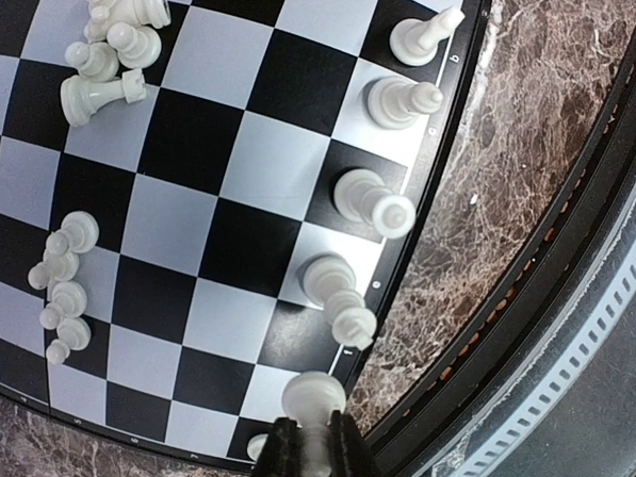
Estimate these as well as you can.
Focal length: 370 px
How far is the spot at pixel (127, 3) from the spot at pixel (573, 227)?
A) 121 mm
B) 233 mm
B) 233 mm

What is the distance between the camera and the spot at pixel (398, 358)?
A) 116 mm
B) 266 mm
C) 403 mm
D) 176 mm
D) 176 mm

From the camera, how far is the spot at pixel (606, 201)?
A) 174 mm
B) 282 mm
A) 174 mm

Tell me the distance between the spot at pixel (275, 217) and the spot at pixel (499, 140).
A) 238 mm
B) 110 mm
B) 110 mm

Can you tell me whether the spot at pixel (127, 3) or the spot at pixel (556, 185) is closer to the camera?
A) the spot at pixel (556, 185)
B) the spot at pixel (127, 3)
B) the spot at pixel (127, 3)

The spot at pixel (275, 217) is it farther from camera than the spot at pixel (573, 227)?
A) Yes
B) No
B) No

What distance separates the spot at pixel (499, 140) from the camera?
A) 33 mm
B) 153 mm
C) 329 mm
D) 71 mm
B) 153 mm

